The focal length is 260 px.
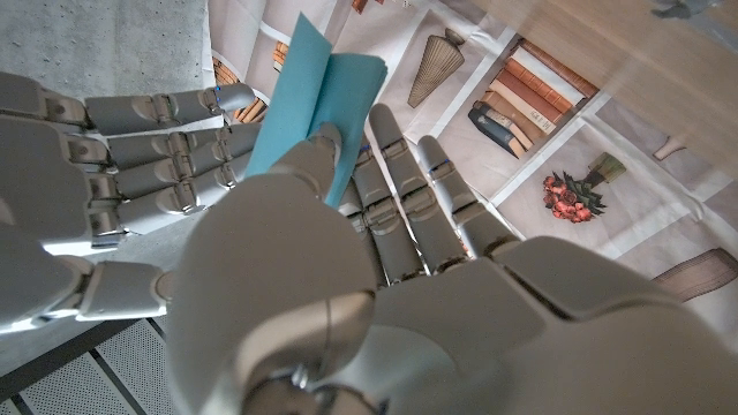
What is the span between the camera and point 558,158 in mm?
436

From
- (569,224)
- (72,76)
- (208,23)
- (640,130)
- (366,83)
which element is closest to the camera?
(366,83)

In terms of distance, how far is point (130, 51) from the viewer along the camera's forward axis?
61.2cm

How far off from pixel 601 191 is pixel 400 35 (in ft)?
1.423

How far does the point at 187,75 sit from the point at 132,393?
1123 millimetres

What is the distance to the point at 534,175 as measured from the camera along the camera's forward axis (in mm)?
459

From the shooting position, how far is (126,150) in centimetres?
14.9

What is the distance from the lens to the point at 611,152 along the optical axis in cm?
40.3

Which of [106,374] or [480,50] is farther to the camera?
[106,374]

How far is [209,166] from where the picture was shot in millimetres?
158

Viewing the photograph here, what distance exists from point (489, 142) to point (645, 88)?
0.669ft

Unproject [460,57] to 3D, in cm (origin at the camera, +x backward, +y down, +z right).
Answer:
(-46.3, -26.1, 17.6)

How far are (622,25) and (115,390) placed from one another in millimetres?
1613

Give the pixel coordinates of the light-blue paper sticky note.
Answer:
[311, 98]

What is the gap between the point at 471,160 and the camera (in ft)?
1.646

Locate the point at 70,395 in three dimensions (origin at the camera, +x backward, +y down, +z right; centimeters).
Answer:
(-93.9, 61.1, -106.8)

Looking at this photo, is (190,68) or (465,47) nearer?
(465,47)

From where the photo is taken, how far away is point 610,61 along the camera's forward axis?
293 millimetres
